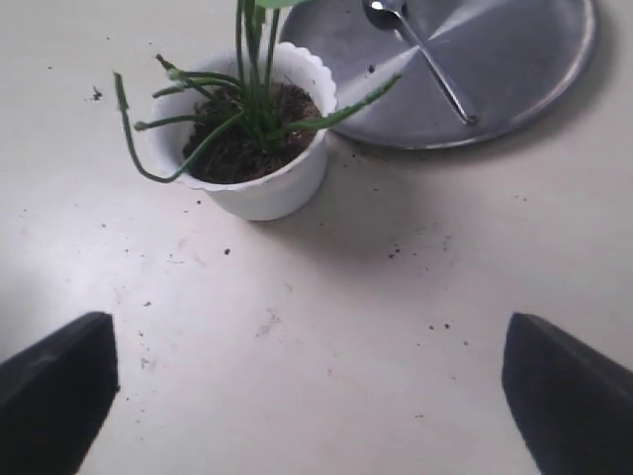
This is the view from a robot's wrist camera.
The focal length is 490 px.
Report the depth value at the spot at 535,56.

39.2 cm

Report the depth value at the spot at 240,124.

33.0 cm

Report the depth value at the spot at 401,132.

37.8 cm

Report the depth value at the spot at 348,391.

29.5 cm

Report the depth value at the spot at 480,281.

31.3 cm

